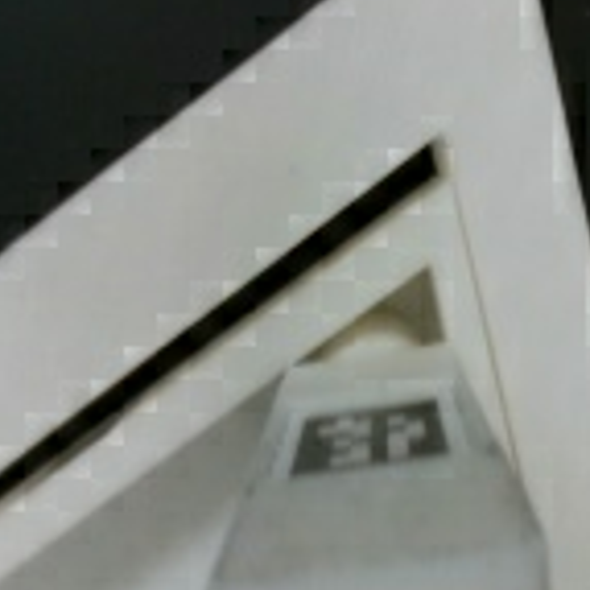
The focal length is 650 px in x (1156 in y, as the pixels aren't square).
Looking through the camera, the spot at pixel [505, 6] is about 114mm away.
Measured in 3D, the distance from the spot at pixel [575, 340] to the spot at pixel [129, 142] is 98mm.
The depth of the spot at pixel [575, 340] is 116mm.
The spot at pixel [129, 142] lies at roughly 151mm from the camera.
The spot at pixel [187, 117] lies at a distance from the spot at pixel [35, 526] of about 53mm.
